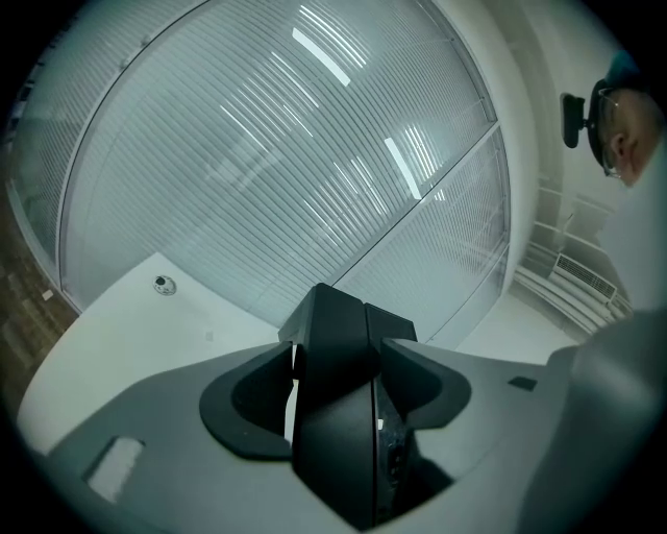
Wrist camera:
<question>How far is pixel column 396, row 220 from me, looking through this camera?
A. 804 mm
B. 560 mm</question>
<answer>B. 560 mm</answer>
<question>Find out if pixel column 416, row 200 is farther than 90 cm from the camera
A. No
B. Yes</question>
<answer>A. No</answer>
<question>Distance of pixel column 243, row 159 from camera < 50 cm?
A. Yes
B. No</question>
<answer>A. Yes</answer>
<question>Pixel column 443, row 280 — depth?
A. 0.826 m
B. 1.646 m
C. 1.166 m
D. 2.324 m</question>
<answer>A. 0.826 m</answer>
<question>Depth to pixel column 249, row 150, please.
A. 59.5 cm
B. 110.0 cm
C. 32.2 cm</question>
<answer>C. 32.2 cm</answer>
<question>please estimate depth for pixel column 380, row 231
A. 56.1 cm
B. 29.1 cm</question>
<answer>A. 56.1 cm</answer>
